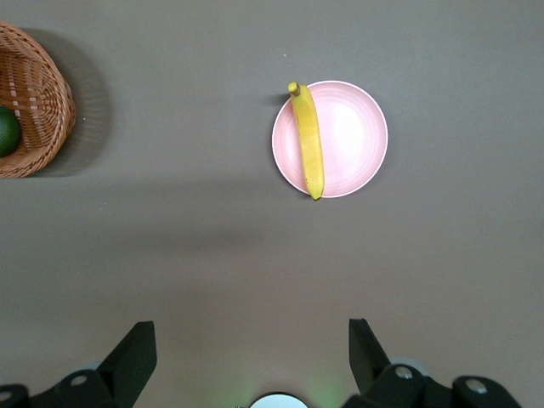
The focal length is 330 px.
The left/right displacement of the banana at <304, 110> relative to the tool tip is 62 mm right.
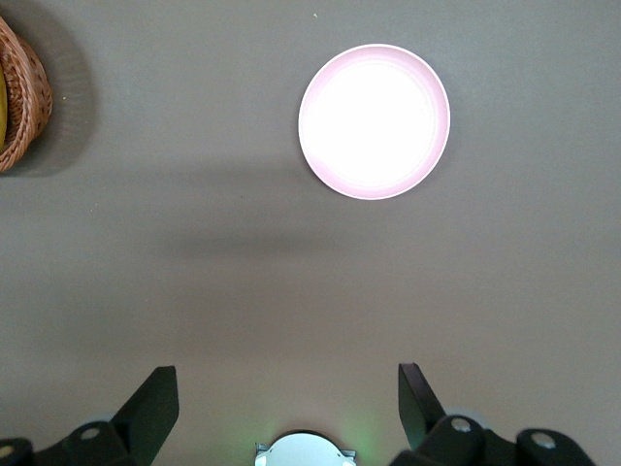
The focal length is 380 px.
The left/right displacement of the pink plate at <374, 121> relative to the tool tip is 96 mm right.
